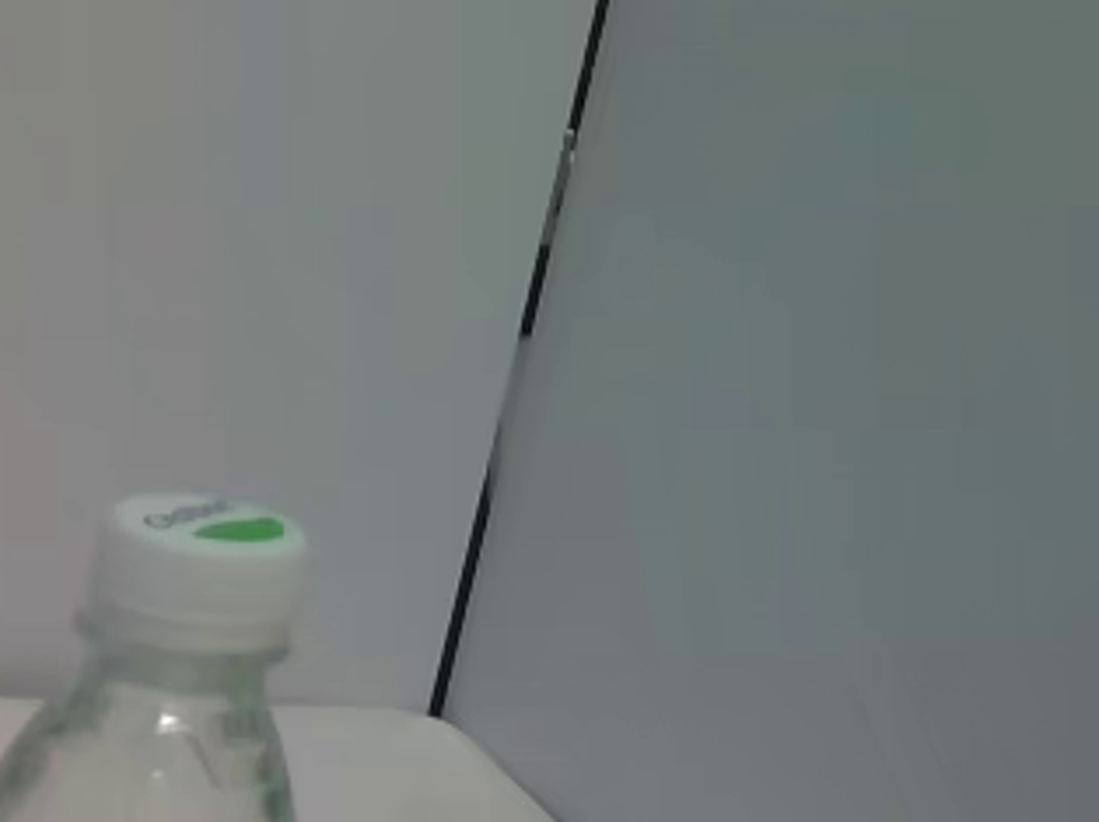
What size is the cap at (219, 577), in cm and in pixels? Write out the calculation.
Actual size ~ 3.1 cm
Edges: (97, 560), (301, 589)
Apparent size = sqrt((301 - 97)**2 + (589 - 560)**2) = 206 px
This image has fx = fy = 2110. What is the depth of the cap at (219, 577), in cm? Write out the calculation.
Distance = focal length * actual size / apparent size = 2110 * 3.1 / 206 = 31.8 cm
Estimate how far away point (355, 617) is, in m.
0.789
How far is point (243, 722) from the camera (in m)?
0.340
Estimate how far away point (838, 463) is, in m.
0.639
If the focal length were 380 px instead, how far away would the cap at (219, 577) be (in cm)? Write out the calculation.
Distance = focal length * actual size / apparent size = 380 * 3.1 / 206 = 5.7 cm
